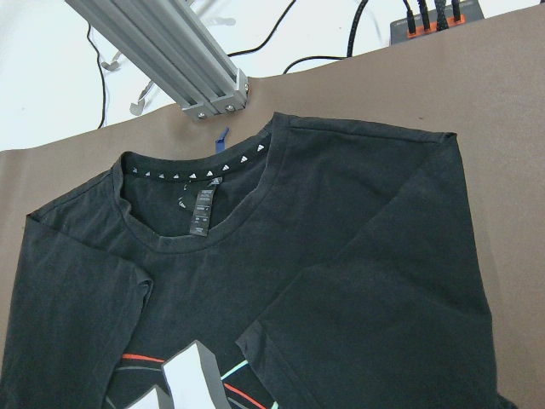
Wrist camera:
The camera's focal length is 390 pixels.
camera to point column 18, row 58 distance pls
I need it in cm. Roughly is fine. 87 centimetres
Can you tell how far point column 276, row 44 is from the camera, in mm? 557 millimetres
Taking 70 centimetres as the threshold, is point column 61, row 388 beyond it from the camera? no
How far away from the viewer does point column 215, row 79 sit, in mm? 352 millimetres
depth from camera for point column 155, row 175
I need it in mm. 408 millimetres
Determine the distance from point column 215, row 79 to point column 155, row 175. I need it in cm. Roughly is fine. 12 centimetres
